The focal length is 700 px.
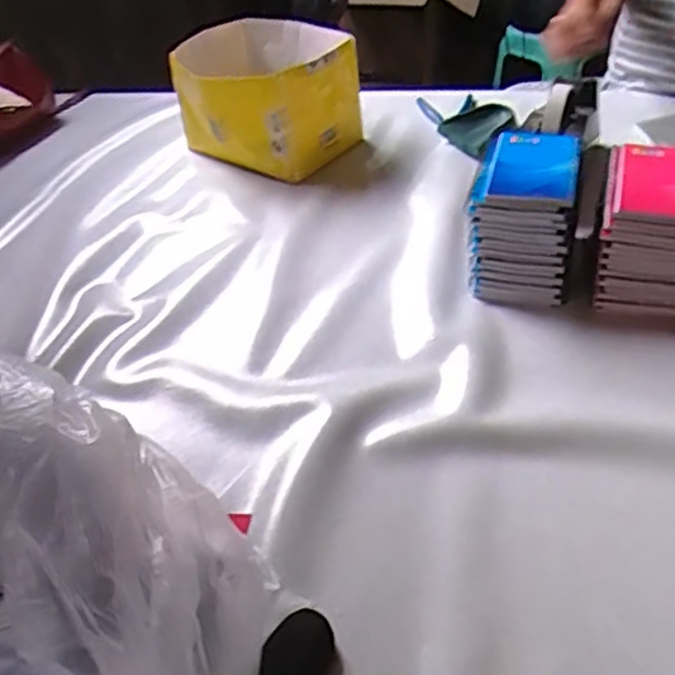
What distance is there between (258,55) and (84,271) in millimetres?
427

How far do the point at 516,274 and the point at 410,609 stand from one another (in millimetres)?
347

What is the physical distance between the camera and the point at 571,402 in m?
0.599

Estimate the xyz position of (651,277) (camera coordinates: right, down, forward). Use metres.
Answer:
(0.289, -0.055, 0.641)

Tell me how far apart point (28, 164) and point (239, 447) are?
0.623 metres

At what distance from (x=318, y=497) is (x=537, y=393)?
0.693ft

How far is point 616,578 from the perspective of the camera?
1.564 ft

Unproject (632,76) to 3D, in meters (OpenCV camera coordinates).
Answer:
(0.432, -0.382, 1.014)

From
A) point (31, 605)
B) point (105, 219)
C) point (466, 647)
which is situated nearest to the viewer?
point (31, 605)

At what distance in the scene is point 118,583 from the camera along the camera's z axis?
0.378m

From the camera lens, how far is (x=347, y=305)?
72.3 centimetres

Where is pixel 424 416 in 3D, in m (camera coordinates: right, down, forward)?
(0.075, 0.067, 0.600)

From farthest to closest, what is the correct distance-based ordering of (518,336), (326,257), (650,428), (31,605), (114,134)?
(114,134)
(326,257)
(518,336)
(650,428)
(31,605)

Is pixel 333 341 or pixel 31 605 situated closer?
pixel 31 605

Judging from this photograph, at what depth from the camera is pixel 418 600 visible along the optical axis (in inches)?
18.93

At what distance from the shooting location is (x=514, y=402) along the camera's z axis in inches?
23.60

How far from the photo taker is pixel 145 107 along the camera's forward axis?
3.666ft

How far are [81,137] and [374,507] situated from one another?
2.614ft

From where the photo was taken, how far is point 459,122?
938mm

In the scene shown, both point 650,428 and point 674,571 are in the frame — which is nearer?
point 674,571

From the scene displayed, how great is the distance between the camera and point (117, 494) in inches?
15.79

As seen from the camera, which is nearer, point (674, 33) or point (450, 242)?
point (450, 242)

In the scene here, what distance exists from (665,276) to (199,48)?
66.1 centimetres
